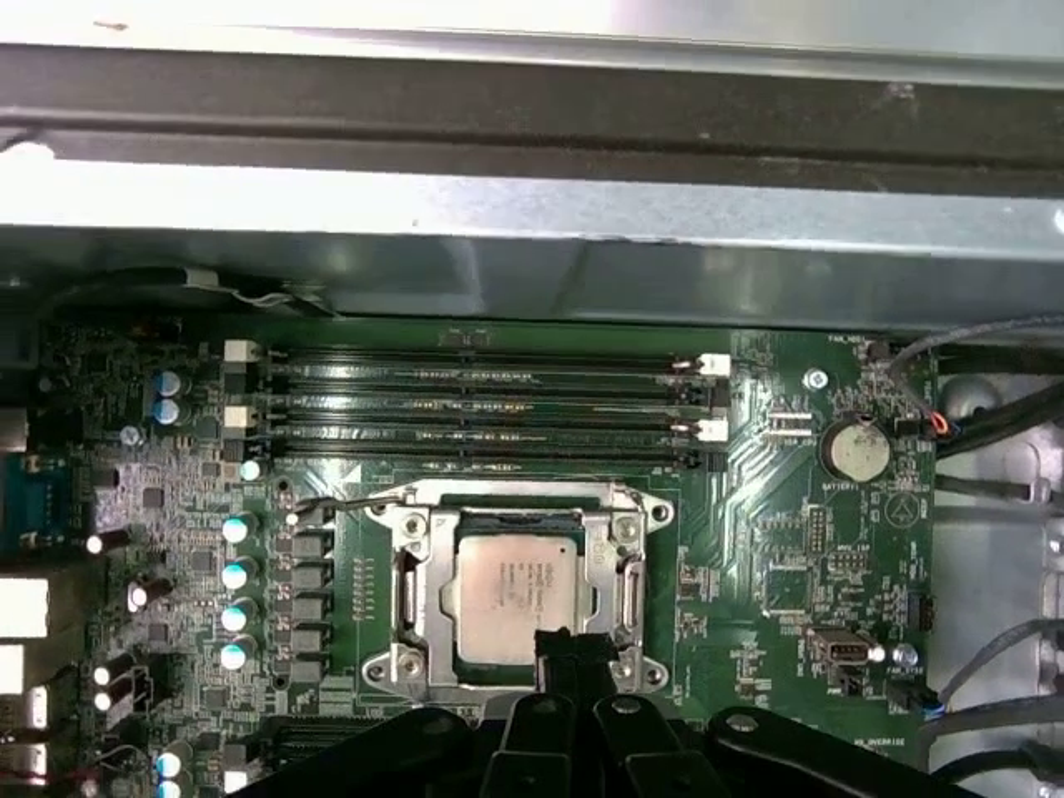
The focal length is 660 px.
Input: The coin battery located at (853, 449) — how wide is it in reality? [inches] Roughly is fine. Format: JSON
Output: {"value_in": 1}
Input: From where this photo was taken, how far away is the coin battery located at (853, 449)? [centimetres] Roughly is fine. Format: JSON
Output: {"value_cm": 22}
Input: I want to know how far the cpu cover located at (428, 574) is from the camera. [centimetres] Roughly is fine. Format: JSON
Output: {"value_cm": 21}
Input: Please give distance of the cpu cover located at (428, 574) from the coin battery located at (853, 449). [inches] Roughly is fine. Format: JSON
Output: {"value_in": 6}
